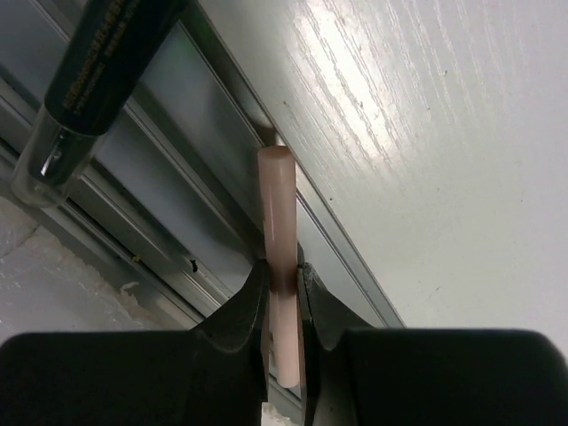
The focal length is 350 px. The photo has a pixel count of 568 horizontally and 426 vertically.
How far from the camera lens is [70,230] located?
0.114 m

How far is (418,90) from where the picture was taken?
0.098 meters

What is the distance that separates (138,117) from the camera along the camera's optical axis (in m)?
0.098

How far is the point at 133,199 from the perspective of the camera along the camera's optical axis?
0.373 feet

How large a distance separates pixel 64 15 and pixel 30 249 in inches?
2.69

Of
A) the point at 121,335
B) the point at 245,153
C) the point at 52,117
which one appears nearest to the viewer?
the point at 121,335

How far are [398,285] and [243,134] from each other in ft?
0.279

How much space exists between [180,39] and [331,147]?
0.164 feet

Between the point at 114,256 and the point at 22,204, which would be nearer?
the point at 22,204

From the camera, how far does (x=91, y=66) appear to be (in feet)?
0.263

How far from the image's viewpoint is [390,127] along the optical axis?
4.05 inches

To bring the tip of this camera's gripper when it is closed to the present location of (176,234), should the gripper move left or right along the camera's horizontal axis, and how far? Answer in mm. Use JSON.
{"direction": "left", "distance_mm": 38}

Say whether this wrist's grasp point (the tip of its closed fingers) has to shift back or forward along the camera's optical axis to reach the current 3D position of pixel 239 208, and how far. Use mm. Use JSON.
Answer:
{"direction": "back", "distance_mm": 28}

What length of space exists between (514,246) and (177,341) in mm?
142

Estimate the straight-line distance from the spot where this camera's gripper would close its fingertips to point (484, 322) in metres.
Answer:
0.097

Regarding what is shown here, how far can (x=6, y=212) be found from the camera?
0.099 m

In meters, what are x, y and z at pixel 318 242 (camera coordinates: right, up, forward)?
(0.010, -0.009, 0.127)

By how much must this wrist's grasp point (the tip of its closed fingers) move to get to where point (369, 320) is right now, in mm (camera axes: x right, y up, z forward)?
(38, -24, 6)

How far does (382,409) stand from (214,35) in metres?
0.090

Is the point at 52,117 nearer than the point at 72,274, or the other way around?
the point at 52,117

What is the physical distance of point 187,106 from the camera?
9.7cm

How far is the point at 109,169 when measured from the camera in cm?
10.7

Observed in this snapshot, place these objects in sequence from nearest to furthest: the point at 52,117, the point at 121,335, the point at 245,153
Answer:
the point at 121,335 → the point at 52,117 → the point at 245,153

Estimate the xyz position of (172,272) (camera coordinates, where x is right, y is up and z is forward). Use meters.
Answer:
(-0.045, -0.021, 0.132)

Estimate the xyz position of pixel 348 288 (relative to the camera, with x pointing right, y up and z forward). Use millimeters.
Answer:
(23, -29, 142)

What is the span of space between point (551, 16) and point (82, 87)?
12.1 centimetres

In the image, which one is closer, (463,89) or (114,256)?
(463,89)
